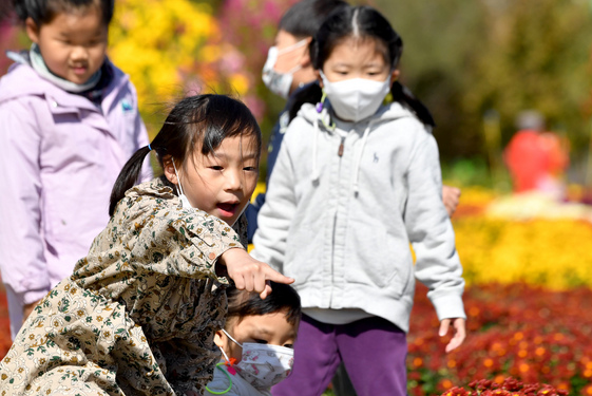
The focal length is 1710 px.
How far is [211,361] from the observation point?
4.69 m

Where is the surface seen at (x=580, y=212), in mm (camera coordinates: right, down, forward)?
(4178, 216, 25023)

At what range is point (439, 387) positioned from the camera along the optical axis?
8.62 metres

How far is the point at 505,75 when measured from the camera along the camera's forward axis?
46.3 meters

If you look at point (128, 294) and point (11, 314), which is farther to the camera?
point (11, 314)

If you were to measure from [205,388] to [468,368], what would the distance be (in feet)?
13.8

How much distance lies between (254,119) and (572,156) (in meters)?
43.7

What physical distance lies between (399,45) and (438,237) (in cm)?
72

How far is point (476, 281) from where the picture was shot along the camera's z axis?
17.7 m

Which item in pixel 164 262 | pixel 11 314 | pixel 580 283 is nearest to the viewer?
pixel 164 262

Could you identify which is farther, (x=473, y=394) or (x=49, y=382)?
(x=473, y=394)

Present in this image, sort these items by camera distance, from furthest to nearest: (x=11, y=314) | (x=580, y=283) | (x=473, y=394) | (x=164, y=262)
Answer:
1. (x=580, y=283)
2. (x=11, y=314)
3. (x=473, y=394)
4. (x=164, y=262)

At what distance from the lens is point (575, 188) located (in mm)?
39946

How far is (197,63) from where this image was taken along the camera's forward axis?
71.4ft

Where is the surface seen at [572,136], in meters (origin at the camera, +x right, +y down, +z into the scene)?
(7.55, -1.67, 46.61)

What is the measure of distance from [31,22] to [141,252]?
2.45 metres

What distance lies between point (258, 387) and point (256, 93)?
19.9 metres

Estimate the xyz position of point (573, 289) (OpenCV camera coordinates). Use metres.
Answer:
(2.45, 0.81, 15.08)

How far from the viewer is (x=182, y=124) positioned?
426cm

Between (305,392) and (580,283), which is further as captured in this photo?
(580,283)

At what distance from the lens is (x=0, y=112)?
5.92 m

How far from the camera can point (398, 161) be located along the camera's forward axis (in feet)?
19.4

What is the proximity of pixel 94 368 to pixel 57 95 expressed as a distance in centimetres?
208
